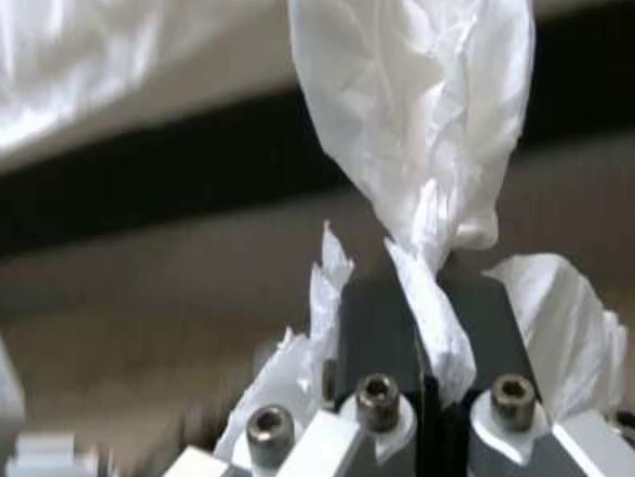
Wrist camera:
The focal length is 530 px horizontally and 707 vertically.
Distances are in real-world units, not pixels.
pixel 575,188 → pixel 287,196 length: 36.5 cm
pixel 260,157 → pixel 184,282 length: 22.4 cm
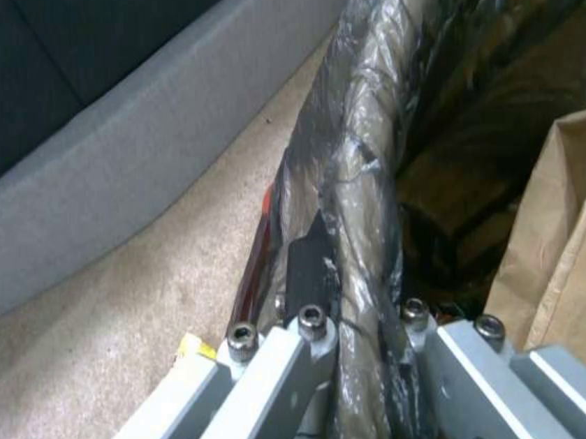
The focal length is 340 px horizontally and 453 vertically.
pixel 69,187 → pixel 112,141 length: 8.3 cm
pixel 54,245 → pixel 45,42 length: 26.0 cm
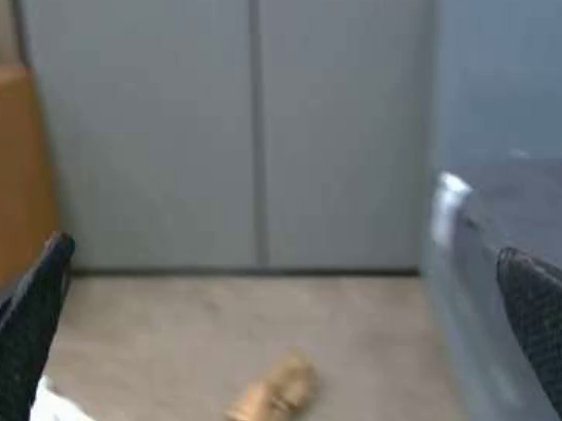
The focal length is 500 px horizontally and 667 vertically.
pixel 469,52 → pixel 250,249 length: 61.7 cm
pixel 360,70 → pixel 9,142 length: 80.1 cm
